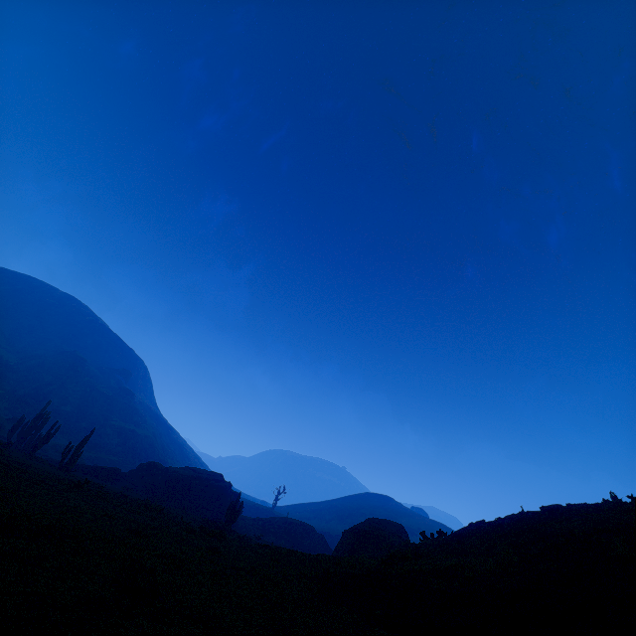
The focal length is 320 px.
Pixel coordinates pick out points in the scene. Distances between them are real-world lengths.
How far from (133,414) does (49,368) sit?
21008mm

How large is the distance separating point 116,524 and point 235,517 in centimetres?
1932

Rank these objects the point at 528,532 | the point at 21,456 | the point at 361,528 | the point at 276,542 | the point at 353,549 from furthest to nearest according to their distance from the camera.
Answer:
the point at 276,542 > the point at 21,456 > the point at 361,528 > the point at 353,549 > the point at 528,532

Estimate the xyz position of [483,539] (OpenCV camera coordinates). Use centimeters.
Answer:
(590, 789, 1134)

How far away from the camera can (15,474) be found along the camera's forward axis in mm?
13000

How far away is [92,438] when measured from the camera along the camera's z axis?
62.8 m

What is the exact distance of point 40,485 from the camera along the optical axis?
12383 mm

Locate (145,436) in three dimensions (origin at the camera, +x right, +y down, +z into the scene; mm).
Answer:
(-39410, 27144, 72688)

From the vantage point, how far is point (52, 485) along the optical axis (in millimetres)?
14078

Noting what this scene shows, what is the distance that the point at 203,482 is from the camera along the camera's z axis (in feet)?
127

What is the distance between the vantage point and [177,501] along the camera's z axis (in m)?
35.2

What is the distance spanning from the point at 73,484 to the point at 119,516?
297 inches

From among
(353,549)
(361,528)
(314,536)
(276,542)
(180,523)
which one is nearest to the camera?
(180,523)

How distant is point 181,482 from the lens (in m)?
36.4

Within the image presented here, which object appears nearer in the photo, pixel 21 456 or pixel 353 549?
pixel 353 549

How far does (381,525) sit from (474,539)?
1722cm

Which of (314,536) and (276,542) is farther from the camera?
(314,536)

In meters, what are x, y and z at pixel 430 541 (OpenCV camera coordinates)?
(5.32, 10.52, 15.00)

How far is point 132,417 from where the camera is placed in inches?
3059

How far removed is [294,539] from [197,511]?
48.6 feet

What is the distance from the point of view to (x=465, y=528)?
1319 centimetres

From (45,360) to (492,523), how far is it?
9511 cm

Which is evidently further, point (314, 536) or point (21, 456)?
point (314, 536)
